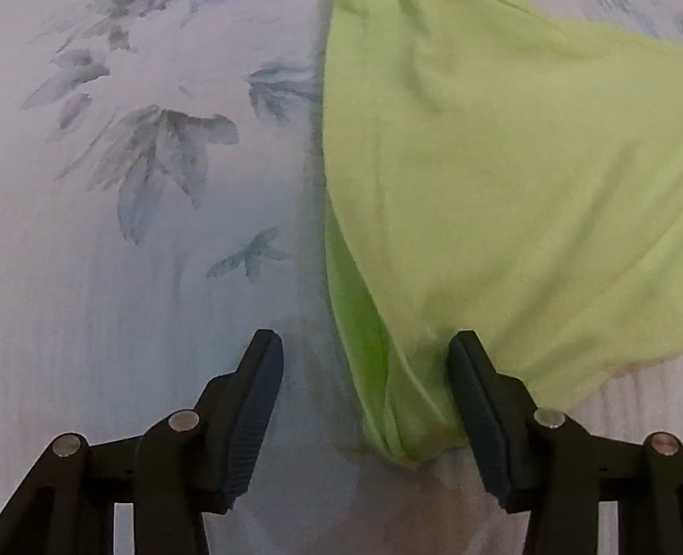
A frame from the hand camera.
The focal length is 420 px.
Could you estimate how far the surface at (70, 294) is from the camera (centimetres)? about 14.3 centimetres
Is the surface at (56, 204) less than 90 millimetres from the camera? nope
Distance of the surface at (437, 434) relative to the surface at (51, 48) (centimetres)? about 29.4 centimetres
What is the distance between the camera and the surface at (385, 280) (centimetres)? about 13.2 centimetres
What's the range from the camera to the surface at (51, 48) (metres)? about 0.184 metres
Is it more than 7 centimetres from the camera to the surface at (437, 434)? yep
